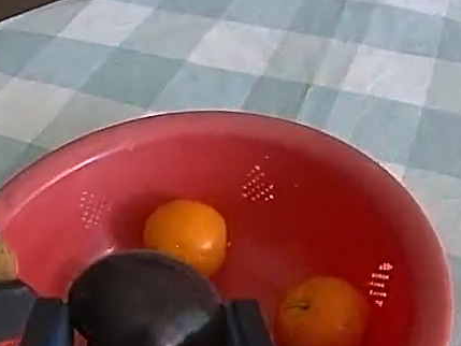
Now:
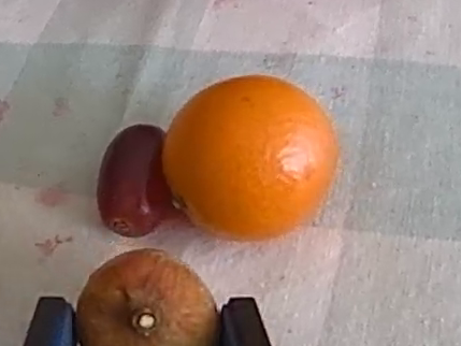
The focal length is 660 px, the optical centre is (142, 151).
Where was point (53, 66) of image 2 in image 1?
out of view
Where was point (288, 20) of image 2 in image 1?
out of view
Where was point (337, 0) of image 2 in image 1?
out of view
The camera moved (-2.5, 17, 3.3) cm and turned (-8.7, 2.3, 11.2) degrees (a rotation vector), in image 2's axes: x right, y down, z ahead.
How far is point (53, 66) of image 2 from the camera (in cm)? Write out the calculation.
In image 1: out of view, so can't triangulate
Depth by eye: about 20.3 cm
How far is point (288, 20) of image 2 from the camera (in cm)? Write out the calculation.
In image 1: out of view, so can't triangulate
Depth by eye: about 18.8 cm
